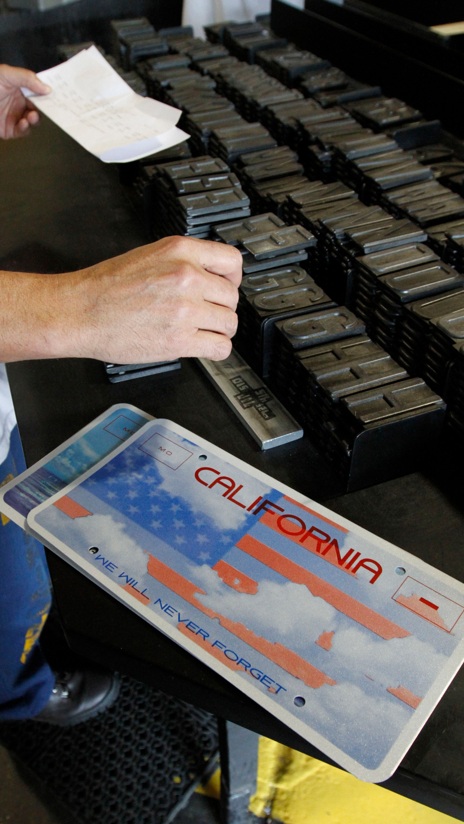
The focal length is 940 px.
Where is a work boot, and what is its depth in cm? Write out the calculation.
Pixel: (79, 696)
Opposite edges: (33, 719), (118, 678)
Apparent span = √((118 − 33)² + (719 − 678)²) = 94 px
Real span ≈ 15.0 cm
Depth = focal length × real span ÷ apparent span = 940 × 15.0 ÷ 94 = 150.0 cm
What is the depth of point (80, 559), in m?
0.981
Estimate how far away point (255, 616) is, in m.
0.936
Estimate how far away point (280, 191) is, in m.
1.362
